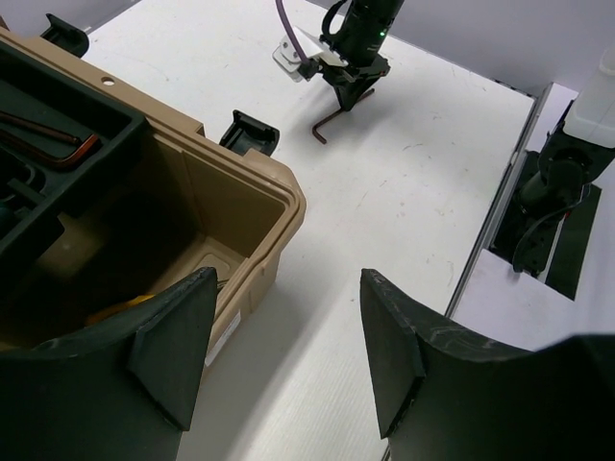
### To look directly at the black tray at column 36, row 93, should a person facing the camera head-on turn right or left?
right

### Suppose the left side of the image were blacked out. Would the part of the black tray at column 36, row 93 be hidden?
yes

